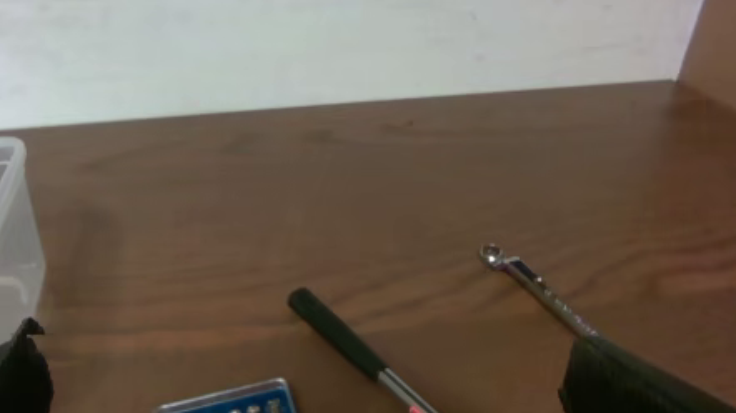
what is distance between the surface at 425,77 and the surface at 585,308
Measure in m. About 0.348 m apart.
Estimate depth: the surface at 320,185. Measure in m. 0.476 m, roughly.
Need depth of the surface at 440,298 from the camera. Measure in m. Looks like 0.363 m.
